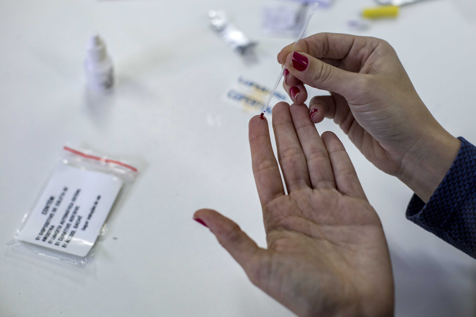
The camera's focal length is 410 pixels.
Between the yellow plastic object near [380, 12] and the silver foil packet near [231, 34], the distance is 0.187 meters.
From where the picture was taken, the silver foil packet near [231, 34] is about 0.480 meters away.
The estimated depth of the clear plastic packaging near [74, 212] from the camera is 0.362 meters.
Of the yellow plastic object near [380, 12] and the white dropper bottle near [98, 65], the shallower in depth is the white dropper bottle.
